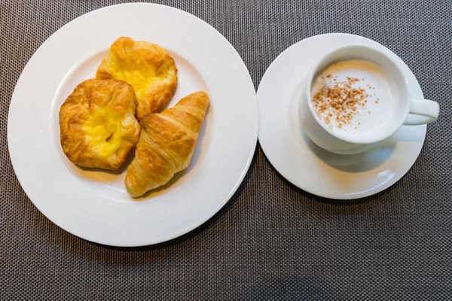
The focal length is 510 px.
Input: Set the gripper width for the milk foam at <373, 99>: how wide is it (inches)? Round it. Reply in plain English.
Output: Looks like 3 in.
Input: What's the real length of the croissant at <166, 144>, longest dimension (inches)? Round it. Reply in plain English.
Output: It comes to about 4 in.
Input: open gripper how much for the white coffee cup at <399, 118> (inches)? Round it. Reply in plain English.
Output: My estimate is 3 in.
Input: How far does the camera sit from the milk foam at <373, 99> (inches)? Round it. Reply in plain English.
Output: I'd say 17 in.
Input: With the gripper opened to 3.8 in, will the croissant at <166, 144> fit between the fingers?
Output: Yep.
